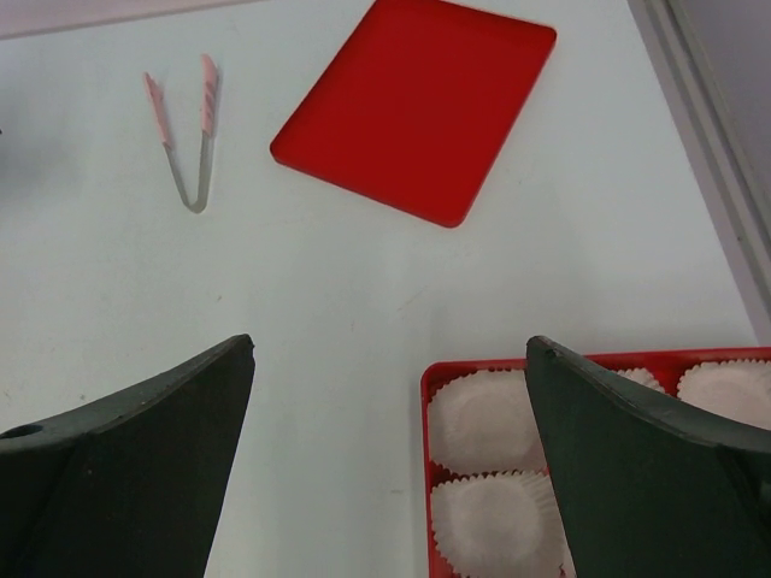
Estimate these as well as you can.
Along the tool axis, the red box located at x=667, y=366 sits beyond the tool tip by 0.082 m.
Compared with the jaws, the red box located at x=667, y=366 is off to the right.
